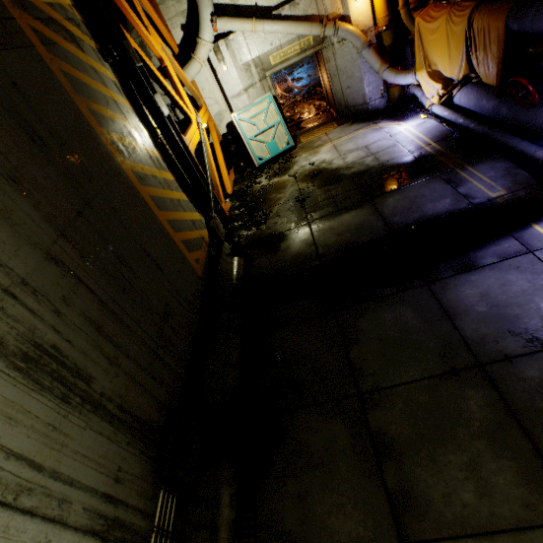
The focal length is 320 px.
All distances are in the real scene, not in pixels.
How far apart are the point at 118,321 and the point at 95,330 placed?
36 centimetres

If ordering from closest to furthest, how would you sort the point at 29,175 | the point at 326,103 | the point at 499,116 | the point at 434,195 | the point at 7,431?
the point at 7,431 < the point at 29,175 < the point at 434,195 < the point at 499,116 < the point at 326,103

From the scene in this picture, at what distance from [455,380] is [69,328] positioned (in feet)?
14.1

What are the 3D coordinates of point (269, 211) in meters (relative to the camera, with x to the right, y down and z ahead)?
(-0.07, -1.71, 8.87)

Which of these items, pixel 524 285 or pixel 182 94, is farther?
pixel 182 94

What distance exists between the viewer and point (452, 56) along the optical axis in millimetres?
7958

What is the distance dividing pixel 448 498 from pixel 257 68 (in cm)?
1208

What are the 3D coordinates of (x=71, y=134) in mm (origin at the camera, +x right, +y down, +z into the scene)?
(-2438, -1671, 3721)

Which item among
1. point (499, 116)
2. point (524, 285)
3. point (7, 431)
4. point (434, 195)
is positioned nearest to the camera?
point (7, 431)

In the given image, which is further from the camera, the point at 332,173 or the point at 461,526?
the point at 332,173

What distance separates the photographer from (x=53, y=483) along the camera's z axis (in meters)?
2.32

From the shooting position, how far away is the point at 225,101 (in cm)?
1125

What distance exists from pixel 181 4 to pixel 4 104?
935cm

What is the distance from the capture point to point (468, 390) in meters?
3.79

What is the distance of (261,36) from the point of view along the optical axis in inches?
389

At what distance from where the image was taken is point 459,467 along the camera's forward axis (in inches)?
130

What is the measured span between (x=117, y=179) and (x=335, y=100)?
10002mm

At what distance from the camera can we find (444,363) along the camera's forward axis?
13.5ft

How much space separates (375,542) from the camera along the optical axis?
10.3 ft

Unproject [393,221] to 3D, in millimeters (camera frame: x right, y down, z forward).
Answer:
(2492, -1041, 6518)

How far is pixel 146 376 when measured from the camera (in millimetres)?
3636

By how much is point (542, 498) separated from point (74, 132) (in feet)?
20.3

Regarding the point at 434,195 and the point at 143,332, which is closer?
the point at 143,332
